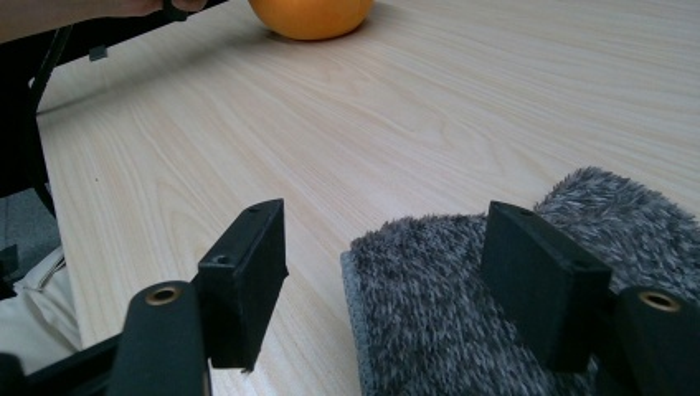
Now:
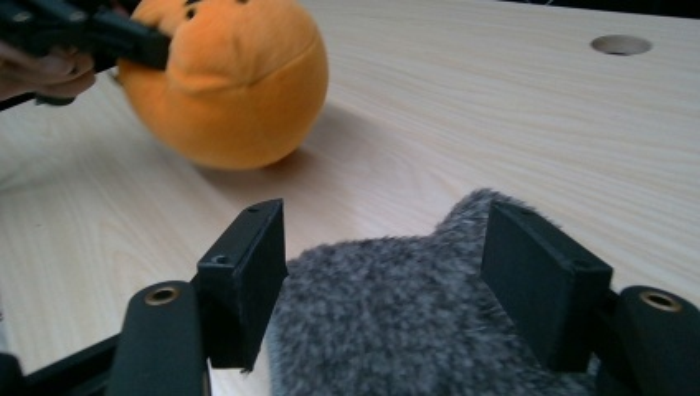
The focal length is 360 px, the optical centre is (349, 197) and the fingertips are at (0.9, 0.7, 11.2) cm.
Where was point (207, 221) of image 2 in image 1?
[266, 186]
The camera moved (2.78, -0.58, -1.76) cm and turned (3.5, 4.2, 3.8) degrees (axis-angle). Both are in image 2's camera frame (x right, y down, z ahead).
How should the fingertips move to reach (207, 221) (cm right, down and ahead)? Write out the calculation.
Same point in image 1: (266, 186)
Lens distortion: small
With the camera's turn undone = (266, 186) rotated by (-3.5, -4.2, -3.8) degrees = (238, 215)
Disparity in x = 238 − 207 = 31 px
Pixels from centre = 238 − 349 = -111 px
Depth = (focal length × move right − pixels from centre × move ahead) / disparity = (360 × 2.78 − (-111) × (-1.76)) / 31 = (1000.8 − 195.36) / 31 = 805.44 / 31 = 26.0 cm
Right of the camera = (x − centre x) × depth / focal length = (207 − 349) × 26.0 / 360 = -10.3 cm
Down from the camera = (y − centre y) × depth / focal length = (221 − 197) × 26.0 / 360 = 1.7 cm
From the fingertips = (right, down, depth) − fingertips = (-10.3, 1.7, 26.0) − (0.9, 0.7, 11.2) = (-11.2, 1.0, 14.8) cm
Between the fingers? no
